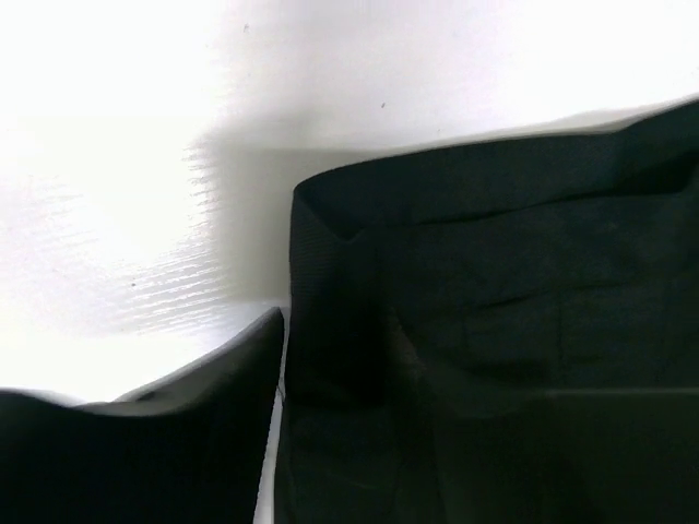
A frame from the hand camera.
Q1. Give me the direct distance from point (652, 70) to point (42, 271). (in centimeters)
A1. 23.1 centimeters

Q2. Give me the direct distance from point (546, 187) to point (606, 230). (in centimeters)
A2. 3.3 centimeters

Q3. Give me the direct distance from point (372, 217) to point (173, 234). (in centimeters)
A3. 7.0 centimeters

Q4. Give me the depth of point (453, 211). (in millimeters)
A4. 160 millimeters

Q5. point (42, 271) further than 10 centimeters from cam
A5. yep

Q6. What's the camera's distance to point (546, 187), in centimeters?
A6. 16.3 centimeters

